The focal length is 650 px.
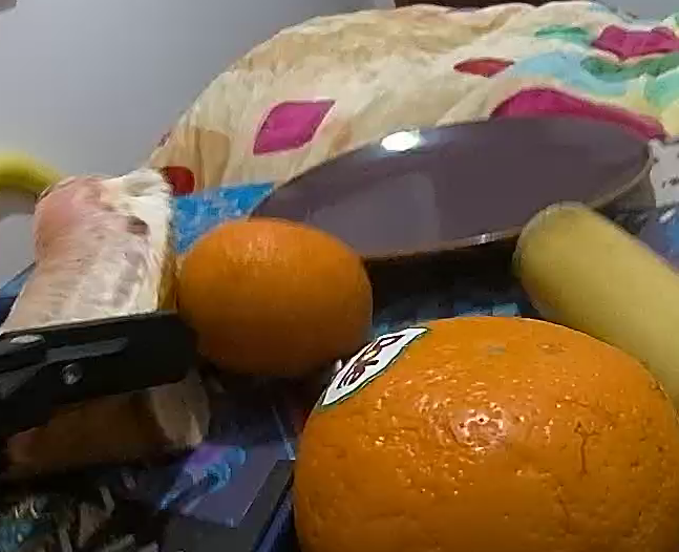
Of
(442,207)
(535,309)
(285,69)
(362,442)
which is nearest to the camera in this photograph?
(362,442)

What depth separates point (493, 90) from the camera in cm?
53.5

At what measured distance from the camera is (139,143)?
5.534ft

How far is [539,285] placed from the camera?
189mm

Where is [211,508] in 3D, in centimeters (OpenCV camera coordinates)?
(-3.6, 6.1, 16.5)

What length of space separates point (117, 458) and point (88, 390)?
0.179ft

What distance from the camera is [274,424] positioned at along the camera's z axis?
7.62 inches

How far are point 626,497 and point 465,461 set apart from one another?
2.2 cm

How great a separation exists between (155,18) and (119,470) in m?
1.77

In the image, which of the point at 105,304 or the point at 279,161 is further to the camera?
the point at 279,161

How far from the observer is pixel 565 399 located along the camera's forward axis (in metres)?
0.08

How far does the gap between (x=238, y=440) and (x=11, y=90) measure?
1432 mm

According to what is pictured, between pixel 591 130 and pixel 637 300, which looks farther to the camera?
pixel 591 130

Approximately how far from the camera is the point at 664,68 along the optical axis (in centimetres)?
59.5

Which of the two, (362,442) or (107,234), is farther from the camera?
(107,234)

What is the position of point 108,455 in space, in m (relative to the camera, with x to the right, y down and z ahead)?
(-0.074, 0.053, 0.188)

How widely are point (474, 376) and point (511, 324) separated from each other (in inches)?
0.65

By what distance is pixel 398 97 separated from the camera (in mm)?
655

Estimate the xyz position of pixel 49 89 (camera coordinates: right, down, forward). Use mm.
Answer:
(-716, -444, 1417)

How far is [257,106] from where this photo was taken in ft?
2.60

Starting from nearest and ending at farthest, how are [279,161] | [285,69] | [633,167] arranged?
[633,167]
[279,161]
[285,69]

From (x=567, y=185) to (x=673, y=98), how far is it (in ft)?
1.05

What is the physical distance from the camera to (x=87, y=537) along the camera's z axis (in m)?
0.17
